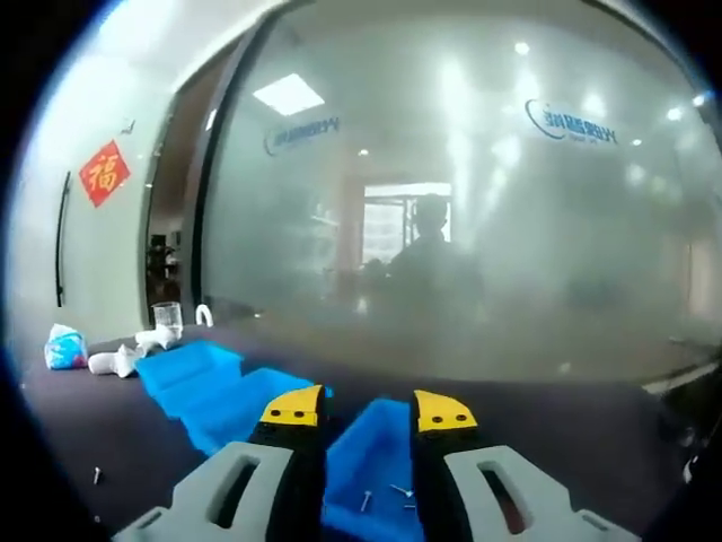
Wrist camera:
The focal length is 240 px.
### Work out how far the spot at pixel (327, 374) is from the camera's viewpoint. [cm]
40.7 centimeters

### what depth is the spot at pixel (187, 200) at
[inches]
24.0 inches

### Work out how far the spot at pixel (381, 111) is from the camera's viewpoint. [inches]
16.5 inches

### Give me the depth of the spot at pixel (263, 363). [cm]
42.0 centimeters

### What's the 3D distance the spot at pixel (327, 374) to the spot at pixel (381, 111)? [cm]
54.1 centimeters

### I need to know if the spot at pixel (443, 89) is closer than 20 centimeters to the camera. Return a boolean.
false

